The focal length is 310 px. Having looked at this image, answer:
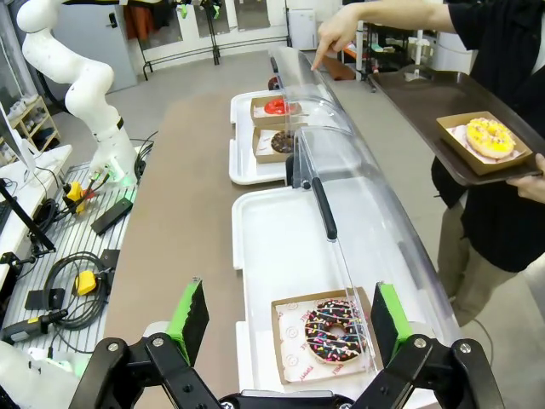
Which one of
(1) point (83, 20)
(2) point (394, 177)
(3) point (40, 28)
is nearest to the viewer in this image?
(3) point (40, 28)

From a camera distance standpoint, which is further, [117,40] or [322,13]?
[322,13]

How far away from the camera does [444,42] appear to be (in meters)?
2.478

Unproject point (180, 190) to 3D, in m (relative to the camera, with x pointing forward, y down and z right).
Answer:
(0.705, -0.048, -0.218)

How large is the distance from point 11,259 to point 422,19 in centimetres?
127.8

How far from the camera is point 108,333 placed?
1.522 ft

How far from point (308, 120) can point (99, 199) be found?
0.788m

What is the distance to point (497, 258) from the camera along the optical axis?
1.787 ft

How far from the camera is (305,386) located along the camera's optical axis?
380 mm

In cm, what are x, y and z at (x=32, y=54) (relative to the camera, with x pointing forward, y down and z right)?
(62.5, -46.5, -71.5)

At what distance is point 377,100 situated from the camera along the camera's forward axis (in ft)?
8.791

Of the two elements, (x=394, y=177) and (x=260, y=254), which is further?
(x=394, y=177)

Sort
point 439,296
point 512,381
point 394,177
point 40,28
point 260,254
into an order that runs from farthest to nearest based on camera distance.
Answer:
point 394,177 → point 512,381 → point 40,28 → point 260,254 → point 439,296

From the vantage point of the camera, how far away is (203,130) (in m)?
0.886

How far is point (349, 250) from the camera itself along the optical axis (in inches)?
20.64

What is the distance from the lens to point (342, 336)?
394mm

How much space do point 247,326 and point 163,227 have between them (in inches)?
12.15

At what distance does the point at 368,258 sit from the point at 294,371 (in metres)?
0.229

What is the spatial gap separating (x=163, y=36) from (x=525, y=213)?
4580 millimetres

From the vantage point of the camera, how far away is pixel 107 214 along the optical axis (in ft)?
2.860

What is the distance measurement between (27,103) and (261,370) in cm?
360.5

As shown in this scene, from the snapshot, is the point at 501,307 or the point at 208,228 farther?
the point at 501,307

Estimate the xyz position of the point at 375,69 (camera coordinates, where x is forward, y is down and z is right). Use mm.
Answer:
(2812, -1440, 1032)
